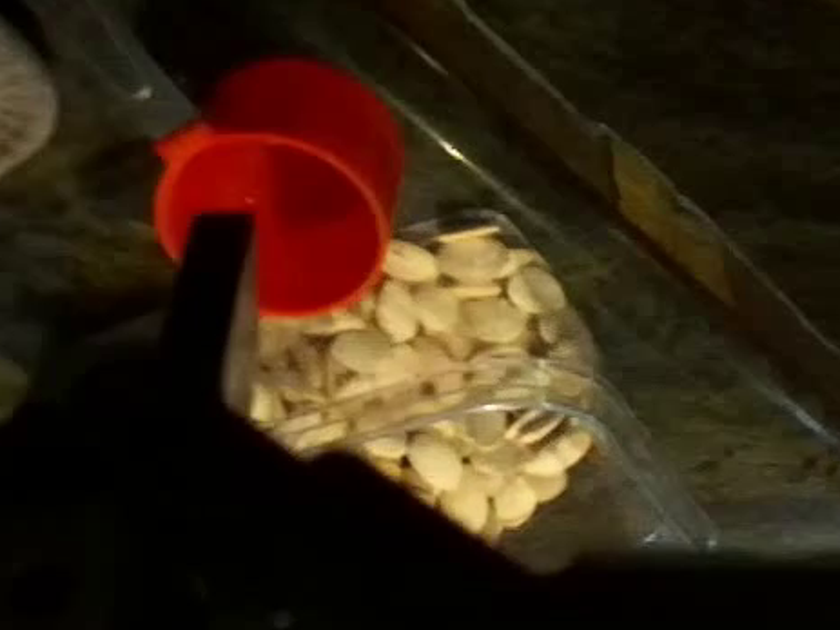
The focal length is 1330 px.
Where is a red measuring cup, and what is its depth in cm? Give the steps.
Pixel: (285, 155)
Edges: (165, 164), (394, 205)
Size in the image = √((394 − 165)² + (205 − 164)²) = 233 px
Actual size ≈ 5.0 cm
Depth = focal length × actual size / size in the image = 1330 × 5.0 / 233 = 28.5 cm
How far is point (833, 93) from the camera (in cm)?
57.4
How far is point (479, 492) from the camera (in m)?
0.404
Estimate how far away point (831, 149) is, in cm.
60.0
